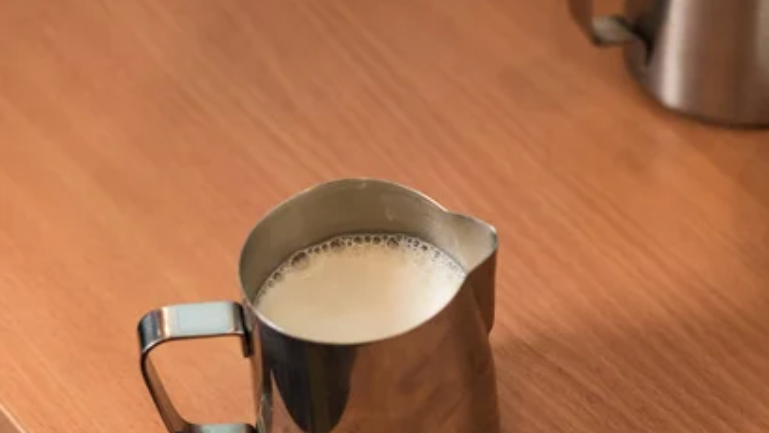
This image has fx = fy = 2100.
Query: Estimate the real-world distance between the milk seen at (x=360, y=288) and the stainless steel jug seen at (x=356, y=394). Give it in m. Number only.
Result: 0.047
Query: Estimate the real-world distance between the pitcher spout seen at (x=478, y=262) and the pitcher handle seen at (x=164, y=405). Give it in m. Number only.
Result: 0.110
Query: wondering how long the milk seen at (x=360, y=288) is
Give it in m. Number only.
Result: 0.067
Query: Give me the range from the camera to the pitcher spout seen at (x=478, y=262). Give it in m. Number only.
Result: 0.640
